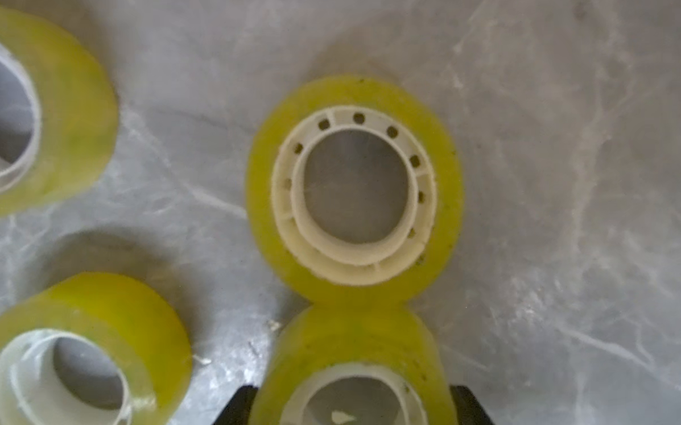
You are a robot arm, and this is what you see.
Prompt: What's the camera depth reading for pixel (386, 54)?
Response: 9.0cm

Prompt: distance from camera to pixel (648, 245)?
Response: 9.5cm

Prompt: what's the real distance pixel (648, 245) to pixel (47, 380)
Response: 16.2cm

